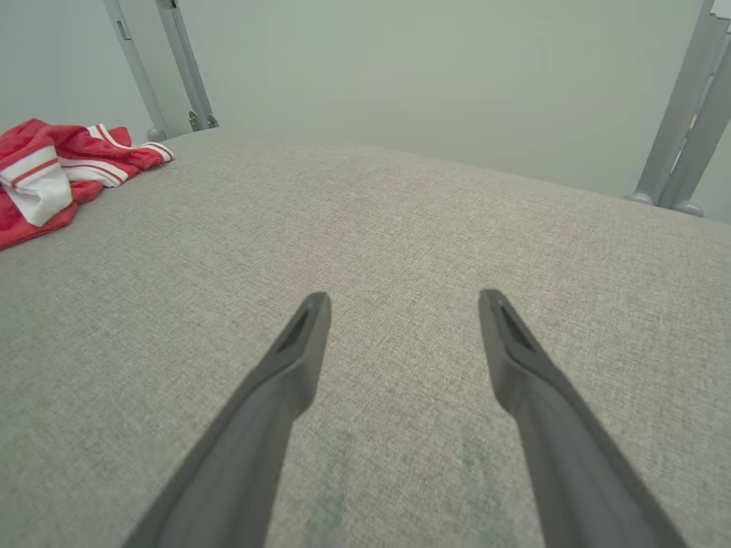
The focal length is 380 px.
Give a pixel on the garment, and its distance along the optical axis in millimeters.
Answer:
(17,179), 293 millimeters

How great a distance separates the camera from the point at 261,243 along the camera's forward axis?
0.25 metres

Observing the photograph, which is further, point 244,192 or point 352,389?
point 244,192

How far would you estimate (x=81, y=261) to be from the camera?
26.6 cm

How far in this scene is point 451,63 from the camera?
577 mm

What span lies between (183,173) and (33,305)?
0.18 metres

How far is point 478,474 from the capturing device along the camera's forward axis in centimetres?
13.0

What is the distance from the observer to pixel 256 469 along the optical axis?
0.07 metres

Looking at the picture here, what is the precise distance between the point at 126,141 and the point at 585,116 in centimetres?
58.8

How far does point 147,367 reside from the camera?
18.7 centimetres

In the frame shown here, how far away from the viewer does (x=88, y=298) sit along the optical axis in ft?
0.77

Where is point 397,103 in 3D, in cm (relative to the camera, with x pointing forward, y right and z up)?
(67.0, 5.8, 30.6)

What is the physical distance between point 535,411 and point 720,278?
0.21 m

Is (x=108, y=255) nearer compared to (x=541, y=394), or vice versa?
(x=541, y=394)

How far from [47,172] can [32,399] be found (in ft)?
0.71

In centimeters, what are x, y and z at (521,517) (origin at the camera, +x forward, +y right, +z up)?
(11.9, 5.1, -8.0)

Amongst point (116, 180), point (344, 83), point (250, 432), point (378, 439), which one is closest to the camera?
point (250, 432)

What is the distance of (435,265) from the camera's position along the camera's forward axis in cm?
22.0
